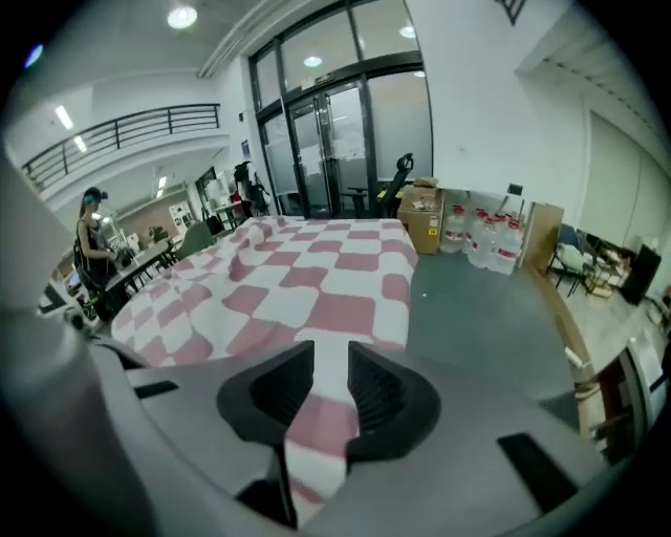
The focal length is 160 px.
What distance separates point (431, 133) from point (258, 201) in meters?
3.382

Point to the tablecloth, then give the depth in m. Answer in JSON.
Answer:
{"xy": [316, 284], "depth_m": 0.262}

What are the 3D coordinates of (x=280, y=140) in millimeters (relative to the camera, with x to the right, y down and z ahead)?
(-1148, -2626, 2745)

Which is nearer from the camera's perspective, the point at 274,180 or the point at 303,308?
the point at 303,308

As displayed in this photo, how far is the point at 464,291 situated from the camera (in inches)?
44.16

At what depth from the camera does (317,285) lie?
260 mm

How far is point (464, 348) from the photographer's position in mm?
761

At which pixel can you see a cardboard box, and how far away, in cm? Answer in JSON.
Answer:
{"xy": [425, 226], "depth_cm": 150.7}

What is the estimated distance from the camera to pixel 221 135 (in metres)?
2.653

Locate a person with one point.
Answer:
[92,244]

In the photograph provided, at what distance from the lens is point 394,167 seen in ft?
7.061

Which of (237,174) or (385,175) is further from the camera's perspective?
(237,174)

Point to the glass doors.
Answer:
[336,137]

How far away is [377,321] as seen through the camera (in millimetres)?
184

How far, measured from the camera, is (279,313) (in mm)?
219

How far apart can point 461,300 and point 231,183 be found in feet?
15.856

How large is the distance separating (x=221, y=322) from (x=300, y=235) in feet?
1.096

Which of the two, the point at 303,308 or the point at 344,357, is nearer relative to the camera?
the point at 344,357

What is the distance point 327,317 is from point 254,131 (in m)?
4.236

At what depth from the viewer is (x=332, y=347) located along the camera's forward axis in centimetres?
16.4

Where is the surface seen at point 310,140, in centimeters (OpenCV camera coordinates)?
(-44.4, -230.5, 248.1)
